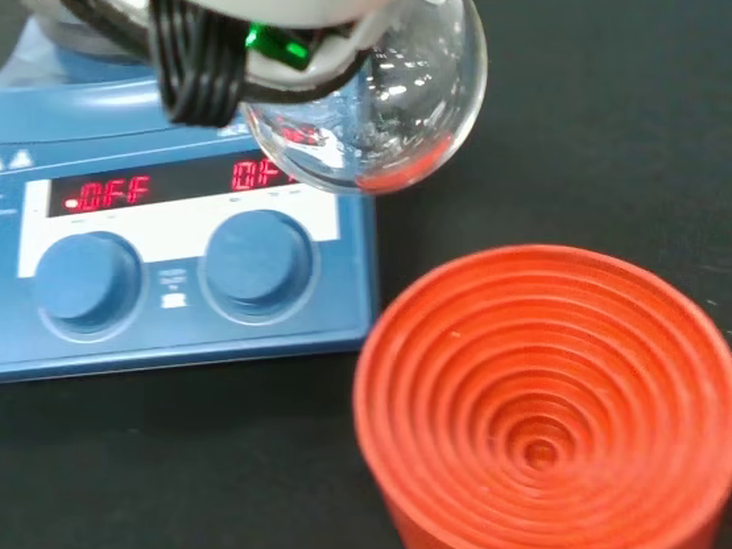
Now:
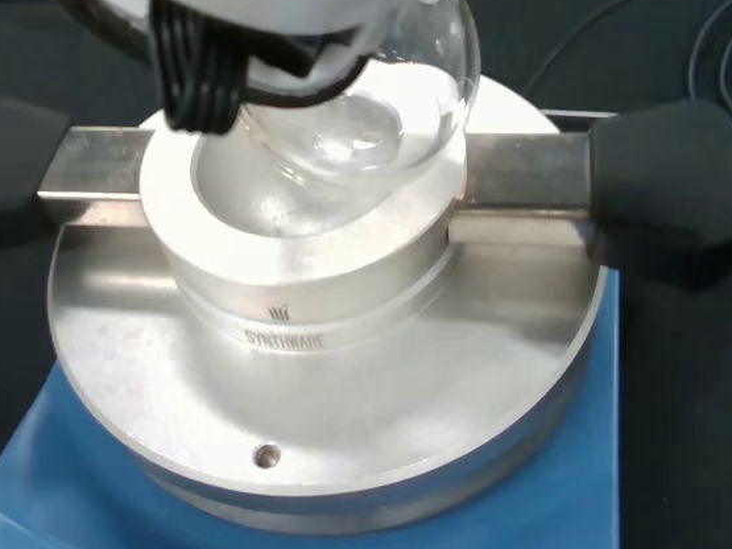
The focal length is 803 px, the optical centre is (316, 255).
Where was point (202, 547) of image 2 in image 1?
[129, 73]
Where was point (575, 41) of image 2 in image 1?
out of view
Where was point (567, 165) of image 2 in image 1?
out of view
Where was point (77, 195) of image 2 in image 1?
out of view
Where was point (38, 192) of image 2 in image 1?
out of view
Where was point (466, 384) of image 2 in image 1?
out of view
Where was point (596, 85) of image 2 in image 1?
out of view
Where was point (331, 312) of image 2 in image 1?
out of view
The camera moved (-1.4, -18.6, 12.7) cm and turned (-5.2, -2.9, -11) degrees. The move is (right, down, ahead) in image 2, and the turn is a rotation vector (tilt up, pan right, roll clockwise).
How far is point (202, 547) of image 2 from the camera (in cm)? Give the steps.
In image 1: (129, 73)
Lens distortion: small
With the camera's turn undone = (129, 73) rotated by (5.2, 2.9, 11) degrees = (212, -32)
Shift in y = -32 - 547 = -579 px
Pixels from centre = -32 - 255 = -287 px
Depth = (focal length · move down - pixels from centre · move ahead) / shift = (803 · (-18.6) - (-287) · 12.7) / (-579) = (-14935.8 - (-3644.9)) / (-579) = -11290.9 / (-579) = 19.5 cm
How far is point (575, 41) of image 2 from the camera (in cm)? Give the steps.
In image 1: out of view, so can't triangulate
Depth by eye ≈ 38.3 cm
